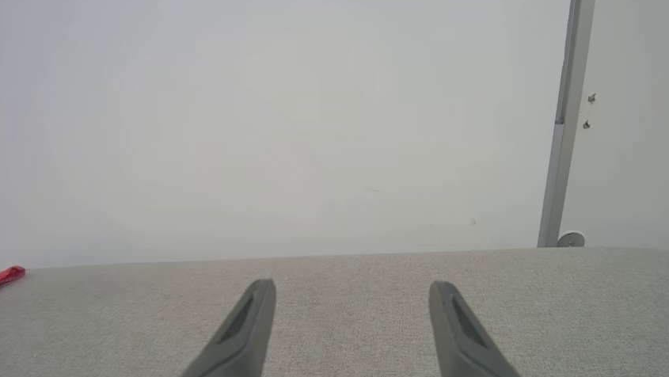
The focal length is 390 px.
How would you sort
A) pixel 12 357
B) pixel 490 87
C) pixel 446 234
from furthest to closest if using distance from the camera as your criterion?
pixel 446 234 → pixel 490 87 → pixel 12 357

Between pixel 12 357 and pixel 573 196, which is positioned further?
pixel 573 196

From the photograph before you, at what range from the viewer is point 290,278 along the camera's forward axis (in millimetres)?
404

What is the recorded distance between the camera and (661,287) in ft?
1.109

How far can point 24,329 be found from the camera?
0.377 m

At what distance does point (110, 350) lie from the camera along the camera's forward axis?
0.325 m

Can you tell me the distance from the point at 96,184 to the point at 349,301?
19.52 inches

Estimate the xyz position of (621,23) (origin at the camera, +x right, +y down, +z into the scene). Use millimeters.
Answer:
(385, -222, 524)

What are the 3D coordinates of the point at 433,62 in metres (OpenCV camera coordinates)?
(0.128, -0.162, 0.518)

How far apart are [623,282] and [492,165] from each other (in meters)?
0.248

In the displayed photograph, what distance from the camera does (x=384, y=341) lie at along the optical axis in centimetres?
29.5

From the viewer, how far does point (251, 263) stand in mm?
459

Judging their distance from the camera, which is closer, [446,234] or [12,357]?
[12,357]

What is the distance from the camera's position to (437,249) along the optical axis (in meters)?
0.616

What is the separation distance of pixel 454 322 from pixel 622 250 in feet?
1.425

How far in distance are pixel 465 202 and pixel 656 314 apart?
0.302 m

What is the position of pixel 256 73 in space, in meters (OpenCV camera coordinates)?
(-0.105, -0.154, 0.546)

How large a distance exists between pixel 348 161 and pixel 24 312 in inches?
16.76

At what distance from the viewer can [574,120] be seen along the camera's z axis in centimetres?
56.9

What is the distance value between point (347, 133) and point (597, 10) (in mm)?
368

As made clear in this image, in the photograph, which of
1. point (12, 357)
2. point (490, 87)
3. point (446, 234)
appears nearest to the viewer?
point (12, 357)

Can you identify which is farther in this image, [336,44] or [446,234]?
[446,234]

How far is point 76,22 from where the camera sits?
0.544 meters
